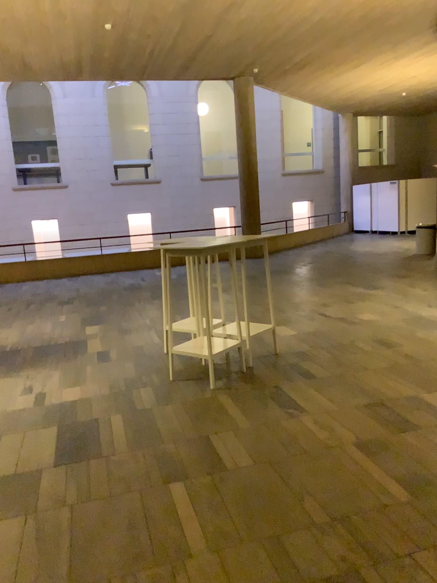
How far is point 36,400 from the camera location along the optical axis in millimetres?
3975

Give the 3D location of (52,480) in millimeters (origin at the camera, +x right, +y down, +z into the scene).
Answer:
(-937, 1109, 2740)

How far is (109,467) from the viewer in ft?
9.34

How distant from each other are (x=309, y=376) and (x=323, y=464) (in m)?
1.41

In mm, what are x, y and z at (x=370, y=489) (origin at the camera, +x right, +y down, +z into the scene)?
(775, 1033, 2439)

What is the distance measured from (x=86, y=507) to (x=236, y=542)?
82 cm

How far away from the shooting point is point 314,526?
2.20m

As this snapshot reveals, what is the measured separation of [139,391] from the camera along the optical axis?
401 cm

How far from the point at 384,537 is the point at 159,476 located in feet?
3.99

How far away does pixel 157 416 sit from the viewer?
350 cm

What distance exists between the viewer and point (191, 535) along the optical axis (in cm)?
219

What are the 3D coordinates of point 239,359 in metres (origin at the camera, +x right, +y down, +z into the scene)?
(0.20, 0.69, 4.47)

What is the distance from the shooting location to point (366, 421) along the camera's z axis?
10.5 feet

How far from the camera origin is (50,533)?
228cm

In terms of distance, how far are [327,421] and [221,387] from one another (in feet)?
3.37

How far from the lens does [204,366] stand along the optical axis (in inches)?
173

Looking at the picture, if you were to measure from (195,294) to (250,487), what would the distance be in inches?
83.4
